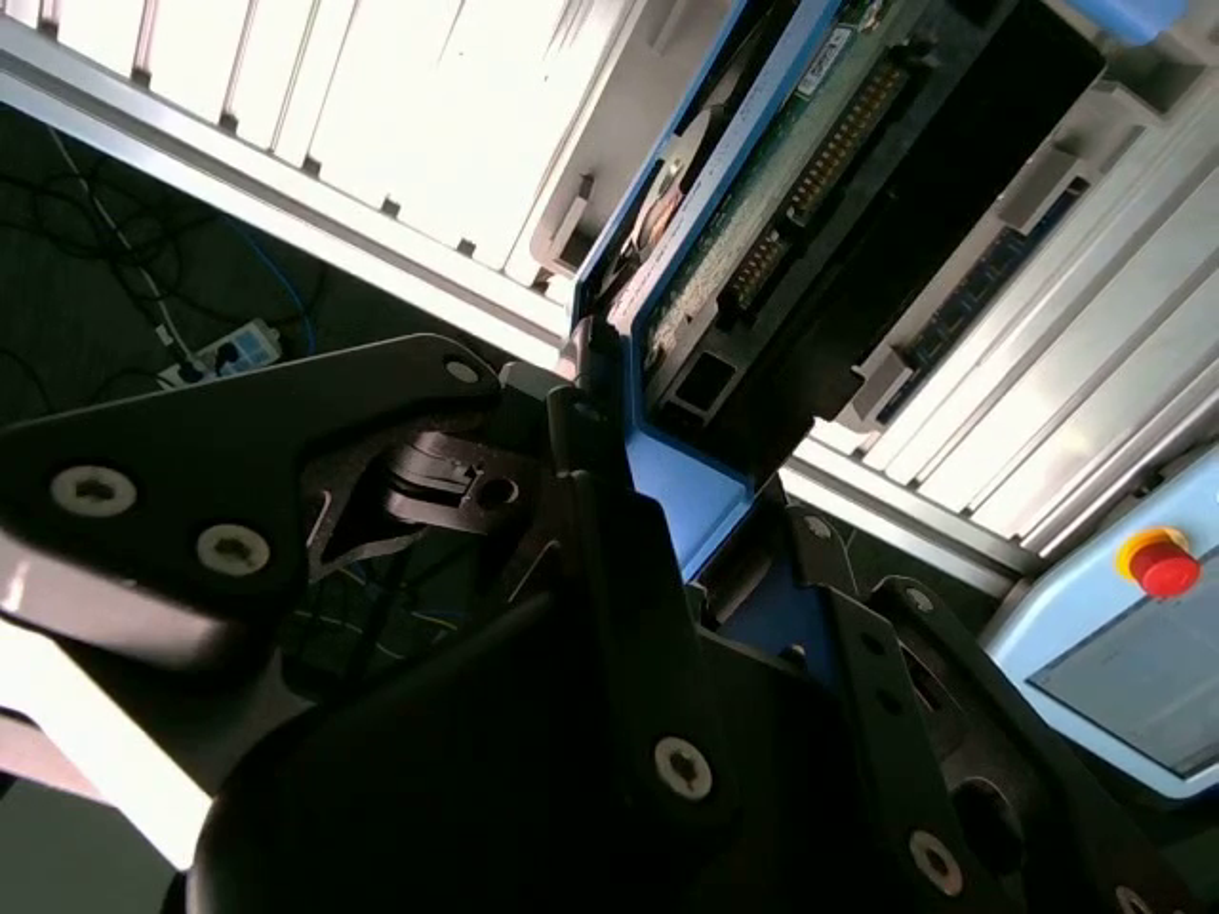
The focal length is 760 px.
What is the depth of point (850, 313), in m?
0.121
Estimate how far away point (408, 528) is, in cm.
11.5
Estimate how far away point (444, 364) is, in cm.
11.3
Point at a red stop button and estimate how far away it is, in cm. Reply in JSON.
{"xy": [1166, 570], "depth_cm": 39.3}
